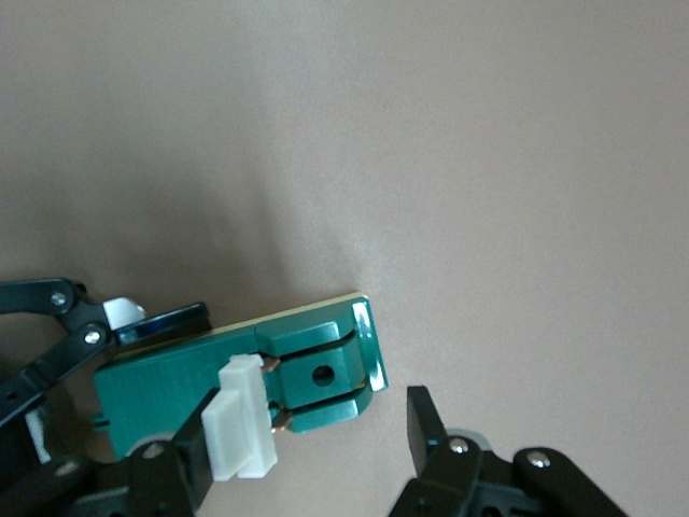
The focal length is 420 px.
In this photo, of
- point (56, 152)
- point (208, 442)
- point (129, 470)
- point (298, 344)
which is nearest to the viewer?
point (129, 470)

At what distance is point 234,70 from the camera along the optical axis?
20.1cm

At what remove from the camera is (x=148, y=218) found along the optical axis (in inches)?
7.73

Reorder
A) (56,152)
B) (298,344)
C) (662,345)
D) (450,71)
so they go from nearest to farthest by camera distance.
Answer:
(298,344) → (56,152) → (450,71) → (662,345)

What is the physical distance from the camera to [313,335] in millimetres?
165

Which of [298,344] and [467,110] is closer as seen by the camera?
[298,344]

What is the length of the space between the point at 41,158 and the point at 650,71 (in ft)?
1.067

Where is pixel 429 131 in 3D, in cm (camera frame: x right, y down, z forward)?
(4.3, -6.7, 21.8)

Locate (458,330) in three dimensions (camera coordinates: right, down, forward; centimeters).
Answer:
(5.9, 3.8, 22.3)

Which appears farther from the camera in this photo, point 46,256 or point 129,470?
point 46,256

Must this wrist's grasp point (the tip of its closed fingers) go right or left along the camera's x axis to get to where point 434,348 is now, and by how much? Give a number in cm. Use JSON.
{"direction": "right", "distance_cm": 5.7}

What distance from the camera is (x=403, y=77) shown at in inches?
8.46

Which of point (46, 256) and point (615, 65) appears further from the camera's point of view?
point (615, 65)

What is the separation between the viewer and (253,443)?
0.462ft

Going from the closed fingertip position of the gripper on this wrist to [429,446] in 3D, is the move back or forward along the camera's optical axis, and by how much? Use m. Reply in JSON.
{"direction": "back", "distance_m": 0.047}

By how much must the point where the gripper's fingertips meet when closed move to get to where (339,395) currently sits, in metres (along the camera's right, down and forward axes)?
(0.008, -0.004, 0.007)

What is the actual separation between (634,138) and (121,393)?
29.5 cm

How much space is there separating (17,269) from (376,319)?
0.555 ft

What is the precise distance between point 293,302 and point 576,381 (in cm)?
16.7

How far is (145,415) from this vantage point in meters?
0.170

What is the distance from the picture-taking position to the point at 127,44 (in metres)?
0.193

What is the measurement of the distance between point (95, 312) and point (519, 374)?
211 mm

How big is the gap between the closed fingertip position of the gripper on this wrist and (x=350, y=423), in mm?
58

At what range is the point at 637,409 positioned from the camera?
0.243 meters

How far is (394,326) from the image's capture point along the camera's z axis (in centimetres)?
21.8

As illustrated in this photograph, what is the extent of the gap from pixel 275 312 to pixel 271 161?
75 mm

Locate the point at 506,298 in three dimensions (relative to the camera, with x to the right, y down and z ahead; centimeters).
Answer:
(8.7, 2.1, 22.8)
